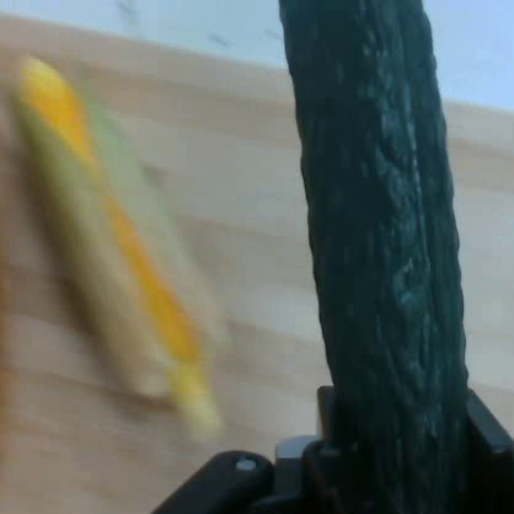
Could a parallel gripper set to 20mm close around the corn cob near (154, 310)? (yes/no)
No
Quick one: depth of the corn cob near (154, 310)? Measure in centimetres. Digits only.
31.9
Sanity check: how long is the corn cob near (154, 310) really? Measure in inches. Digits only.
8.1
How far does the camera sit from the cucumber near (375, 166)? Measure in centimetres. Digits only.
14.3
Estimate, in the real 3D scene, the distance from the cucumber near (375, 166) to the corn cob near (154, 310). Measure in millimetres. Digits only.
193
